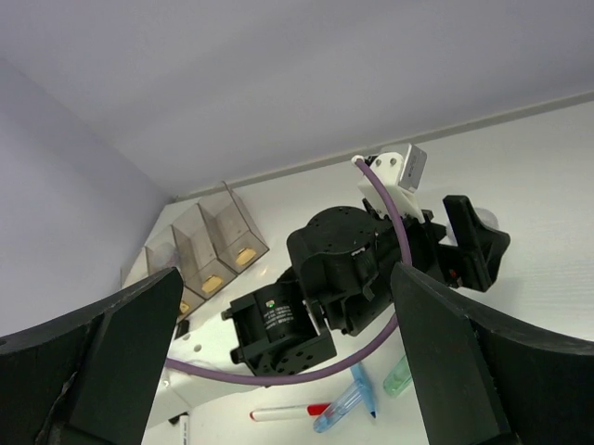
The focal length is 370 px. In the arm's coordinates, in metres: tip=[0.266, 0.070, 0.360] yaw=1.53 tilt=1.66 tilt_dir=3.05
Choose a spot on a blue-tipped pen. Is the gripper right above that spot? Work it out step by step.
Blue-tipped pen: pixel (364, 391)
Spot straight below the gripper: below the image
Gap right in the image ~ -0.093 m
Gap up in the image ~ 0.077 m
Image right, in the arm's axes = (cos(yaw), sin(yaw)) = (cos(1.53), sin(1.53)) = (0.041, 0.999)
Image up, in the arm's axes = (-sin(yaw), cos(yaw)) = (-0.999, 0.041)
Move = gap right * image right + gap up * image up = -0.093 * (0.041, 0.999) + 0.077 * (-0.999, 0.041) = (-0.081, -0.090) m
New position = tip + move = (0.266, 0.070) + (-0.081, -0.090) = (0.185, -0.020) m
Distance to move = sqrt((-0.081)**2 + (-0.090)**2) = 0.121 m
Lined up (within 0.02 m)? 0.121 >= 0.02, so no
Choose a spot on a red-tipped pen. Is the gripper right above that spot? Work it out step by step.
Red-tipped pen: pixel (288, 411)
Spot straight below the gripper: below the image
Gap right in the image ~ -0.206 m
Gap up in the image ~ 0.080 m
Image right, in the arm's axes = (cos(yaw), sin(yaw)) = (cos(1.53), sin(1.53)) = (0.041, 0.999)
Image up, in the arm's axes = (-sin(yaw), cos(yaw)) = (-0.999, 0.041)
Move = gap right * image right + gap up * image up = -0.206 * (0.041, 0.999) + 0.080 * (-0.999, 0.041) = (-0.088, -0.203) m
New position = tip + move = (0.266, 0.070) + (-0.088, -0.203) = (0.178, -0.133) m
Distance to move = sqrt((-0.088)**2 + (-0.203)**2) = 0.221 m
Lined up (within 0.02 m)? 0.221 >= 0.02, so no
